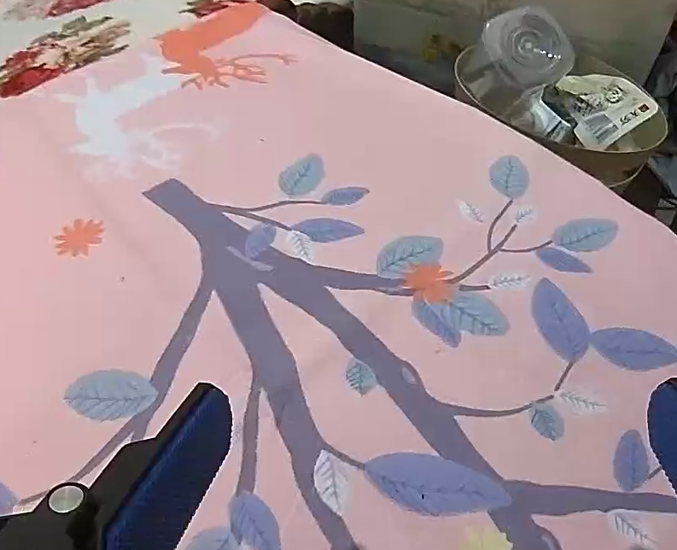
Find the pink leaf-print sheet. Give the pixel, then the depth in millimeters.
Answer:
[251,271], 273 millimeters

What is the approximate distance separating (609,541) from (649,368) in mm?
100

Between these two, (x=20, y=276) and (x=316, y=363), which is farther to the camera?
(x=20, y=276)

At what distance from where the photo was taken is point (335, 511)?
19.2cm

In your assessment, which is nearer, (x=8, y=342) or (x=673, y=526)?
(x=673, y=526)

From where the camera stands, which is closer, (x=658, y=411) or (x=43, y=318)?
(x=658, y=411)

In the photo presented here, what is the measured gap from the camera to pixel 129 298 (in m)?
0.259

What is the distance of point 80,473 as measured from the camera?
0.195 metres

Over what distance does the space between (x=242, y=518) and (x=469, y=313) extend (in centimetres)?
14.8

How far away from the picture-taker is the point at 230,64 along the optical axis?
44.8 cm

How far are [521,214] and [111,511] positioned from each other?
28.8 cm

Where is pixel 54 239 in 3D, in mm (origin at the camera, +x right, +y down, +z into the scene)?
(-176, -19, 288)

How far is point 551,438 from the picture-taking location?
0.693ft

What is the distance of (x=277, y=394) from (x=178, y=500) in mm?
133

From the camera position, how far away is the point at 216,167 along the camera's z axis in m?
0.335

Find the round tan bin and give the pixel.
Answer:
(627, 150)

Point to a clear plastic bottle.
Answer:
(525,57)

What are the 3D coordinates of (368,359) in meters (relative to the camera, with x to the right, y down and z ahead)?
(0.013, 0.039, 0.239)

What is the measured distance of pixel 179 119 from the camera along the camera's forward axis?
0.381m

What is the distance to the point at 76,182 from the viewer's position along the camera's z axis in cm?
32.6
